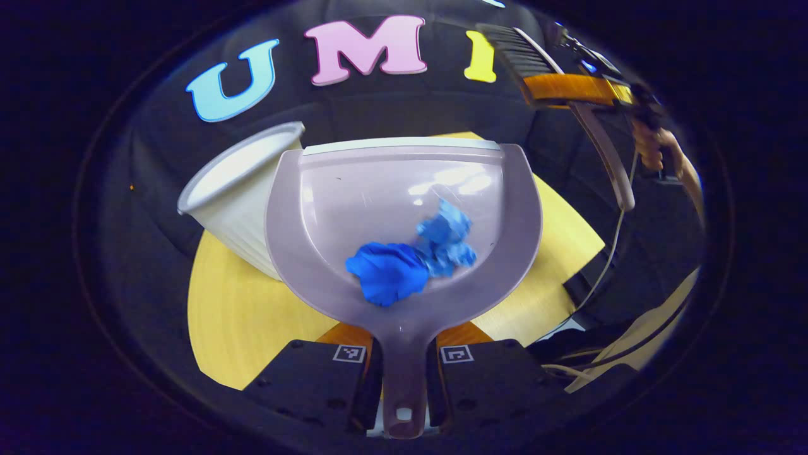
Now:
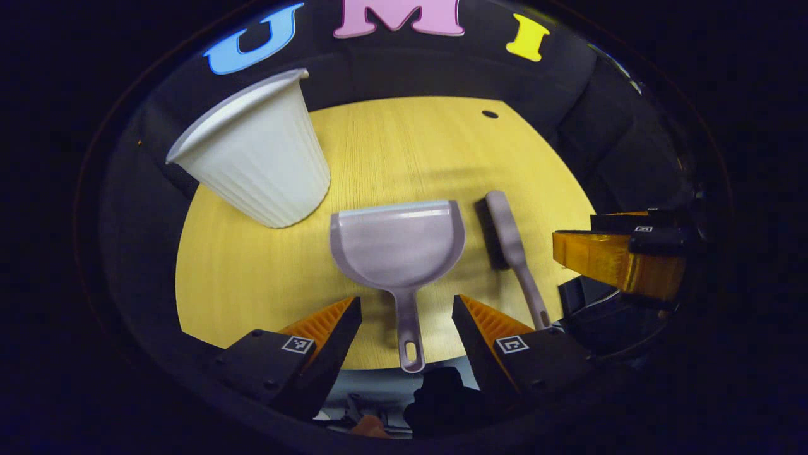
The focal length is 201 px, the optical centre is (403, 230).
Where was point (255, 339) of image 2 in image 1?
on the gripper
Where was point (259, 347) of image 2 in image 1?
on the gripper
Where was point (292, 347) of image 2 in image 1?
on the gripper
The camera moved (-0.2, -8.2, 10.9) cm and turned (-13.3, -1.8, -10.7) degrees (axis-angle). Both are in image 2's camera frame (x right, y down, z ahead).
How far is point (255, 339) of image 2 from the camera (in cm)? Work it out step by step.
In image 1: it moves with the camera, so can't triangulate
Depth by eye ≈ 6.4 cm
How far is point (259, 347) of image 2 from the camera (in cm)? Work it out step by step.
In image 1: it moves with the camera, so can't triangulate
Depth by eye ≈ 5.9 cm
